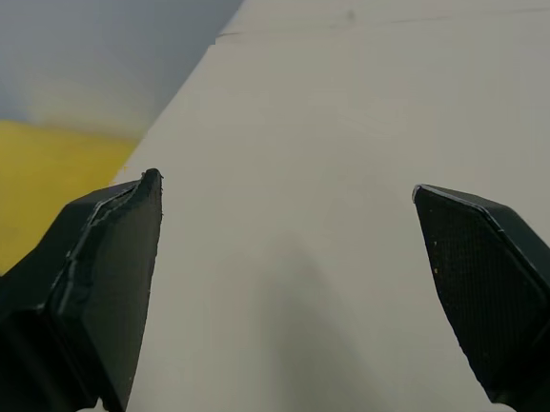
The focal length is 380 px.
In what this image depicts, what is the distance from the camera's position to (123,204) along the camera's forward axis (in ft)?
0.243

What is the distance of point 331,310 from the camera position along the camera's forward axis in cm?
14.0

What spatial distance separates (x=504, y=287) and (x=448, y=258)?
0.019 meters

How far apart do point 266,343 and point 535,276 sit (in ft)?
0.326

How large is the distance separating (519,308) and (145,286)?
7.1 centimetres

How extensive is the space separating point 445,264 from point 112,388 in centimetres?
7.3

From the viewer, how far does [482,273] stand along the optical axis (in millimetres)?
70

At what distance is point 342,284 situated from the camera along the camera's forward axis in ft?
0.483

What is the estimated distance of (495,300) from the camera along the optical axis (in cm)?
6.7

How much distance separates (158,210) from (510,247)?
7.7 cm

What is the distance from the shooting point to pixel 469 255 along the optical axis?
0.075 meters

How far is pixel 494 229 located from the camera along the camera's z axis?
2.68 inches

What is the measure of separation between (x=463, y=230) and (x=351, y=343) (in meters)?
0.063

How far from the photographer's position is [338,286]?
0.482 ft

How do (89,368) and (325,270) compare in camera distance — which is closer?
(89,368)

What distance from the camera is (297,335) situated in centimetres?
13.7

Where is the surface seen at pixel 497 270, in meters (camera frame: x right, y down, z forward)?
(0.040, 0.012, 0.066)

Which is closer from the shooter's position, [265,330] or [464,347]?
[464,347]

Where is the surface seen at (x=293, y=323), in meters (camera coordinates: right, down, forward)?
(0.007, 0.045, 0.142)

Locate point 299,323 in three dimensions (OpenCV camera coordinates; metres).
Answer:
(0.009, 0.045, 0.141)
